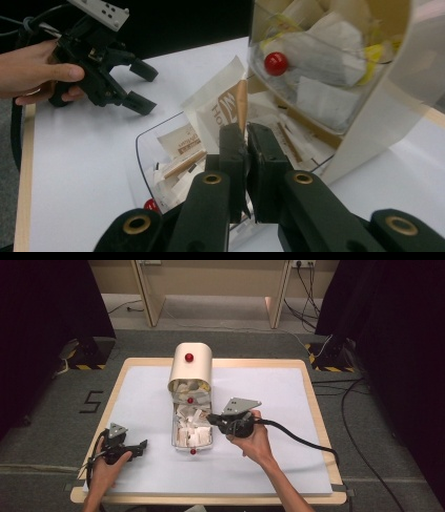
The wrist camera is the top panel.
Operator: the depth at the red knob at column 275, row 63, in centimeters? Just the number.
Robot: 16.0
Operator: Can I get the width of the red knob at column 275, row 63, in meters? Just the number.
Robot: 0.017
